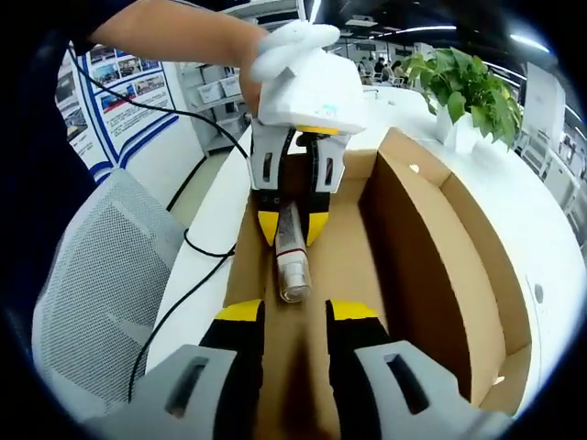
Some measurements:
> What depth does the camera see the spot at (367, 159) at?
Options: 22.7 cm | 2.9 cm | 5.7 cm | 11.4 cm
22.7 cm
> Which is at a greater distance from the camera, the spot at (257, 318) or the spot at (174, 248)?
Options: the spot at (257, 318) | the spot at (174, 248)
the spot at (174, 248)
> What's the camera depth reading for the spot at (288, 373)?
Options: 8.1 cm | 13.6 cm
13.6 cm
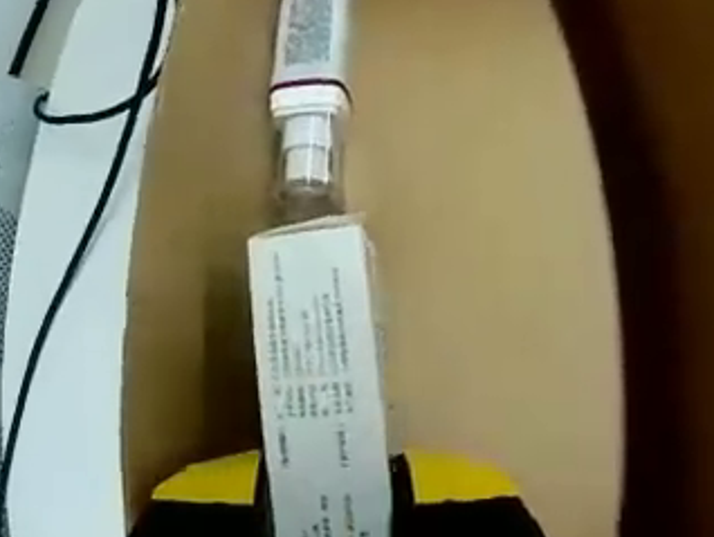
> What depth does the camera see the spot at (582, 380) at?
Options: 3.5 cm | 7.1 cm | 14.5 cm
14.5 cm
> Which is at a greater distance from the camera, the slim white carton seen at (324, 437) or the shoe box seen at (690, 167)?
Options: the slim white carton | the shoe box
the shoe box
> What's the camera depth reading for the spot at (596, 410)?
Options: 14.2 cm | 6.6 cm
14.2 cm
